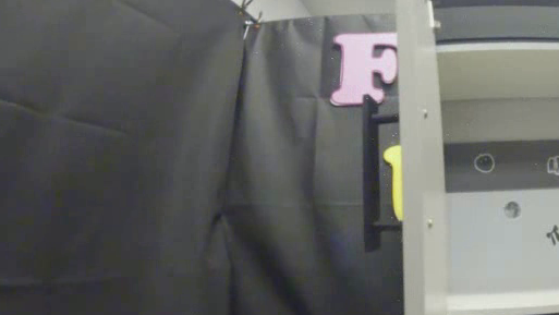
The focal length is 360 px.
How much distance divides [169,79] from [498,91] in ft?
3.19

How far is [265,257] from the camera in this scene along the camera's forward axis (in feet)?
3.61

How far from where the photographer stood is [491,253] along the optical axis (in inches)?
25.45

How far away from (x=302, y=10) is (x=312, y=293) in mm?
2806

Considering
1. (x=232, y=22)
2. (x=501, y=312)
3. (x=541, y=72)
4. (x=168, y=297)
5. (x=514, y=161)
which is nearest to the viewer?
(x=501, y=312)

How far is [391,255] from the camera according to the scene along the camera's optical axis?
0.96m

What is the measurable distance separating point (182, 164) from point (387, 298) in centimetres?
78.9

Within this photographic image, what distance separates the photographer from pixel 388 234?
0.98 meters

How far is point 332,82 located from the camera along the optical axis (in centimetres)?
125.9

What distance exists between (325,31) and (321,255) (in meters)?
1.01

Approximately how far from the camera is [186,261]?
1.00 meters

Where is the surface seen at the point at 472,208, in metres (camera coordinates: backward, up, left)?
(-0.690, -0.130, -0.431)

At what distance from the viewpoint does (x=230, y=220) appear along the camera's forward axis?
1.18 metres

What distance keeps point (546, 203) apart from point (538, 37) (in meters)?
0.47

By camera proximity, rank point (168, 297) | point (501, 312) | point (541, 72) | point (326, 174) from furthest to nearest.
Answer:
point (326, 174) > point (168, 297) > point (541, 72) > point (501, 312)

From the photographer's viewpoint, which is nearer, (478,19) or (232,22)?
(478,19)

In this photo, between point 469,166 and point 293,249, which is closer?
point 469,166

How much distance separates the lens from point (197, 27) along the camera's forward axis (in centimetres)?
125.3

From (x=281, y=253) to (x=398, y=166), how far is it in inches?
19.23

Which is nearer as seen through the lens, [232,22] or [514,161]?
[514,161]

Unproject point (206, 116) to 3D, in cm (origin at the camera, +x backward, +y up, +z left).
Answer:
(-122.2, 16.6, 26.6)

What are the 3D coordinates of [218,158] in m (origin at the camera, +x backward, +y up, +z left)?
(-1.229, -0.002, 0.219)

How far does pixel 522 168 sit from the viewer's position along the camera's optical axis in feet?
2.13
